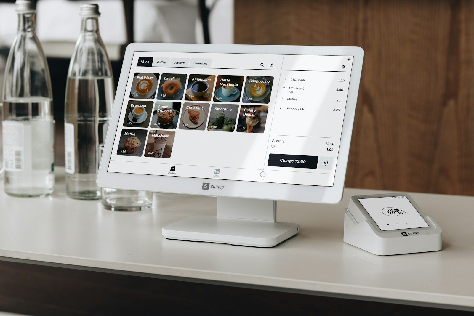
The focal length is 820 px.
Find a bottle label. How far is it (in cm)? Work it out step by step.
Pixel: (69, 147)
Endpoints: (68, 123), (70, 173)
Size in the image = √((70 - 68)² + (173 - 123)²) = 50 px
Physical size ≈ 7.3 cm
Distance = focal length × physical size / size in the image = 820 × 7.3 / 50 = 119.7 cm
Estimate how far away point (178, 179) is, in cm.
101.0
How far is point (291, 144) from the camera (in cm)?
98.3
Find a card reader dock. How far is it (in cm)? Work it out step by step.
Pixel: (390, 225)
Endpoints: (344, 216), (440, 235)
Size in the image = √((440 - 344)² + (235 - 216)²) = 98 px
Physical size ≈ 11.5 cm
Distance = focal length × physical size / size in the image = 820 × 11.5 / 98 = 96.2 cm
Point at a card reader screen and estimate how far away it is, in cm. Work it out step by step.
Pixel: (393, 213)
Endpoints: (359, 201), (428, 225)
Size in the image = √((428 - 359)² + (225 - 201)²) = 73 px
Physical size ≈ 8.8 cm
Distance = focal length × physical size / size in the image = 820 × 8.8 / 73 = 98.8 cm
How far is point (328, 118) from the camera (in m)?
0.980
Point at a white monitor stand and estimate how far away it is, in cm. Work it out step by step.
Pixel: (235, 225)
Endpoints: (162, 229), (297, 224)
Size in the image = √((297 - 162)² + (229 - 224)²) = 135 px
Physical size ≈ 16.7 cm
Distance = focal length × physical size / size in the image = 820 × 16.7 / 135 = 101.4 cm
